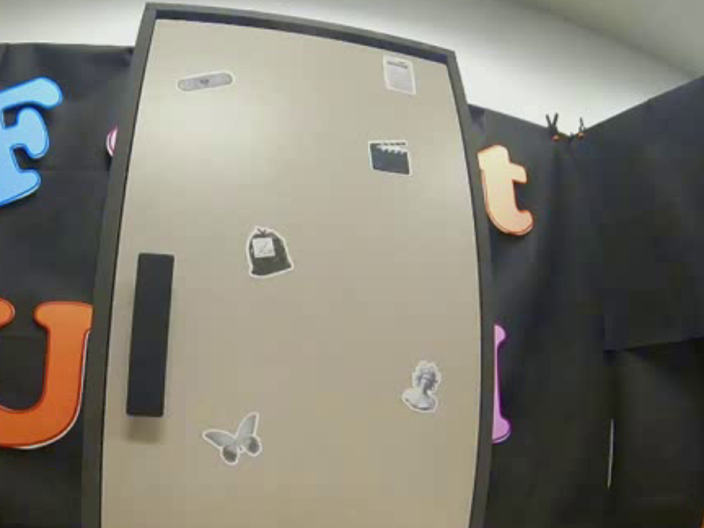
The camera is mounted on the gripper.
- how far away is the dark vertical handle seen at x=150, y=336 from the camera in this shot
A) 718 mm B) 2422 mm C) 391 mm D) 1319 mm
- C)
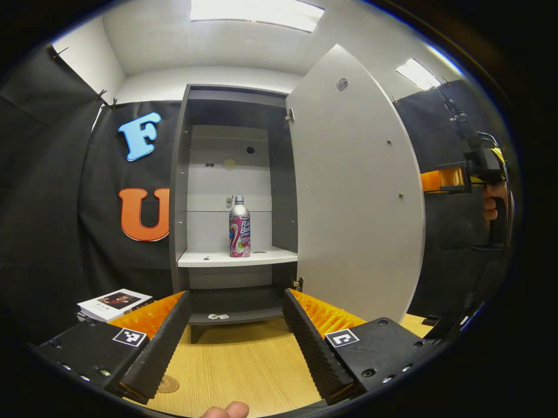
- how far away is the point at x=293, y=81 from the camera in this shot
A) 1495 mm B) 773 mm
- A)
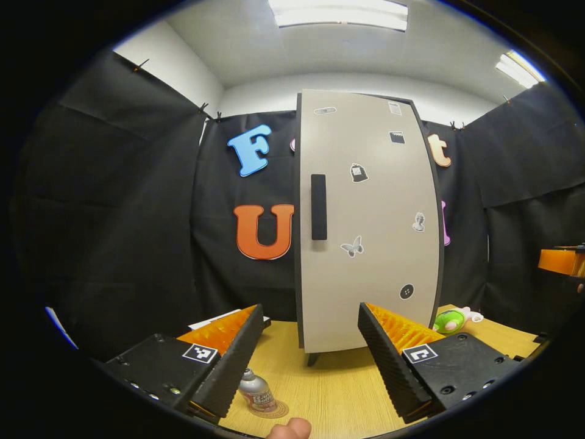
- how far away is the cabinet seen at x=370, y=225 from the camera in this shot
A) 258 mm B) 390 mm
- B)
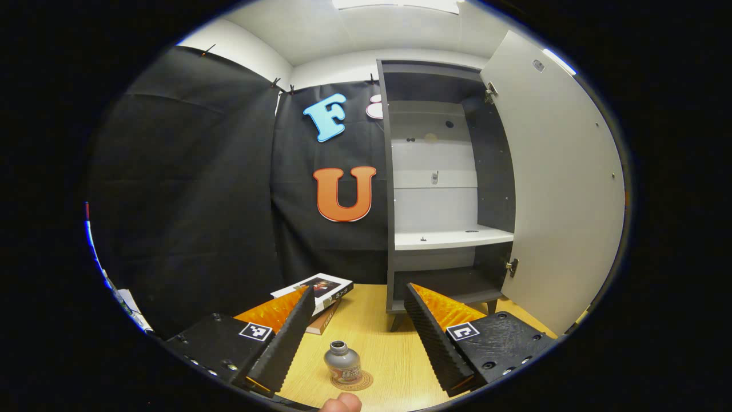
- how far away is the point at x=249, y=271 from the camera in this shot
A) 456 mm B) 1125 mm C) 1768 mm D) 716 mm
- D)
